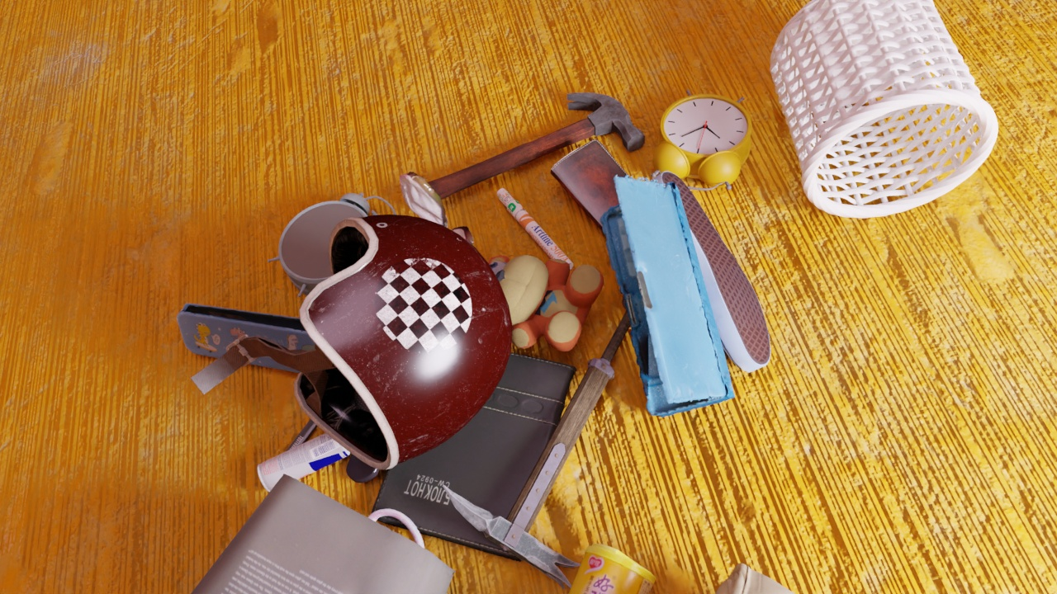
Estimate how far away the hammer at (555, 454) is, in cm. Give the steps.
Opposite edges: (626, 311), (563, 588)
Physical size across the line of sight: about 29.1 cm
Size in pixels = sqrt((626 - 563)^2 + (588 - 311)^2) = 284 px
Focal length: about 760 px
Depth = focal length * physical size / size in pixels = 760 * 29.1 / 284 = 77.9 cm
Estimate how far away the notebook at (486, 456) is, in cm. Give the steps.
Opposite edges: (516, 354), (454, 543)
Physical size across the line of sight: about 20.8 cm
Size in pixels = sqrt((516 - 454)^2 + (543 - 354)^2) = 199 px
Depth = focal length * physical size / size in pixels = 760 * 20.8 / 199 = 79.4 cm
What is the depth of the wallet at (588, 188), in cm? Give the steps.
Opposite edges: (570, 152), (617, 205)
Physical size across the line of sight: about 8.5 cm
Size in pixels = sqrt((617 - 570)^2 + (205 - 152)^2) = 71 px
Depth = focal length * physical size / size in pixels = 760 * 8.5 / 71 = 91.0 cm
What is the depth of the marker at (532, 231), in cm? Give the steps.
Opposite edges: (499, 188), (570, 268)
Physical size across the line of sight: about 13.0 cm
Size in pixels = sqrt((570 - 499)^2 + (268 - 188)^2) = 107 px
Depth = focal length * physical size / size in pixels = 760 * 13.0 / 107 = 92.3 cm
